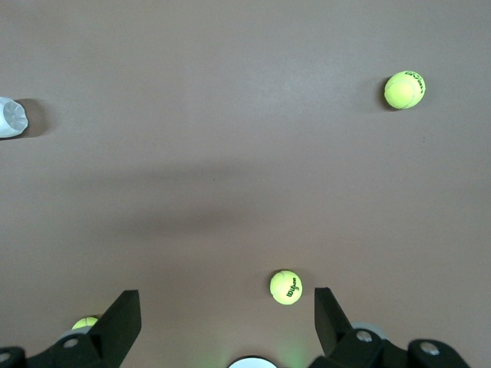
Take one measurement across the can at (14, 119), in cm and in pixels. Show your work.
Actual size ≈ 6.9 cm
Edge pixels: (14, 100), (14, 136)
Apparent size = 136 - 100 = 36 px
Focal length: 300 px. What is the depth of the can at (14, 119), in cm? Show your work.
Distance from the camera = focal length · actual size / apparent size = 300 · 6.9 / 36 = 57.5 cm
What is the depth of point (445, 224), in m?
0.633
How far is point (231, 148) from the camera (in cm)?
60.8
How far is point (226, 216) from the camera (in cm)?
64.1
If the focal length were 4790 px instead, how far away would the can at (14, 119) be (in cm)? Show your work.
Distance from the camera = focal length · actual size / apparent size = 4790 · 6.9 / 36 = 918.1 cm
